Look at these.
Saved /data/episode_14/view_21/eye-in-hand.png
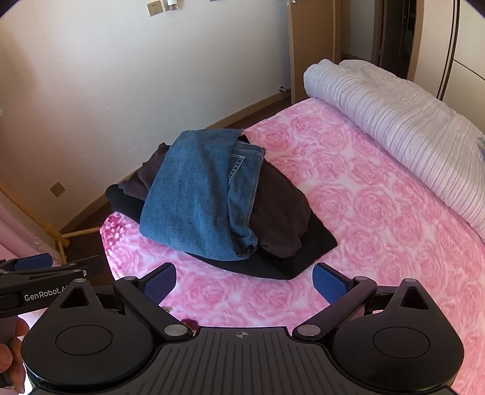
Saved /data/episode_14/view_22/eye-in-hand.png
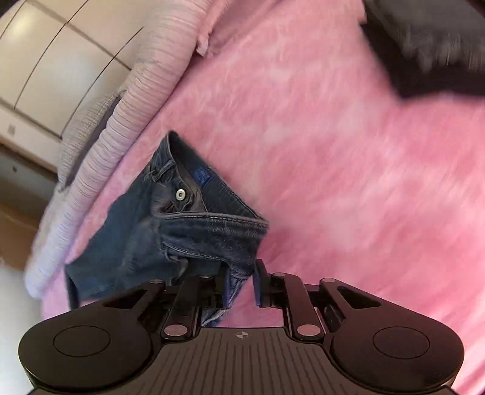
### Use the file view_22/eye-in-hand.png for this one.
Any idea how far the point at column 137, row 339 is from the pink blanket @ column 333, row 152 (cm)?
23.6

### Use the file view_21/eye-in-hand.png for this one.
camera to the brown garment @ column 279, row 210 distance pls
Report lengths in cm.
54.2

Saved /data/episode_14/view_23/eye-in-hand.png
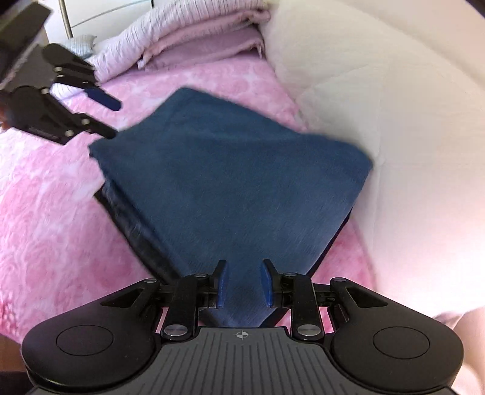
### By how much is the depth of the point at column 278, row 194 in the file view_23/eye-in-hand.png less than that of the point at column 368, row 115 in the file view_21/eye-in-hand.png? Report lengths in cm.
36.2

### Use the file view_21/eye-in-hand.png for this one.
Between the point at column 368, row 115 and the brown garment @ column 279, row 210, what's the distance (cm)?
48.5

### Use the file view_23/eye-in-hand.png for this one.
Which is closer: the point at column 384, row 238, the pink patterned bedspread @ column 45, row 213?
point at column 384, row 238

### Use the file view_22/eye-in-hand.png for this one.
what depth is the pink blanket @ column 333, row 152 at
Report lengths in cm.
22.1

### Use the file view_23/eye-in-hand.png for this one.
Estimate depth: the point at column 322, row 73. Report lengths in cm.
39.9

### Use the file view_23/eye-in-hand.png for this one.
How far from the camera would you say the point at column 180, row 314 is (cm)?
6.6

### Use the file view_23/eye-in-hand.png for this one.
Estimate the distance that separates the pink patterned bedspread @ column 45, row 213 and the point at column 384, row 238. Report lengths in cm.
68.9

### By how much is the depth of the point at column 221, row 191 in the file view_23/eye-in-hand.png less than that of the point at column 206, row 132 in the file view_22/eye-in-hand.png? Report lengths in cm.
10.5

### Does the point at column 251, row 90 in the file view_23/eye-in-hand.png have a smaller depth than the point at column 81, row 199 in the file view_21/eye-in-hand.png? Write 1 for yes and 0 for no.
1

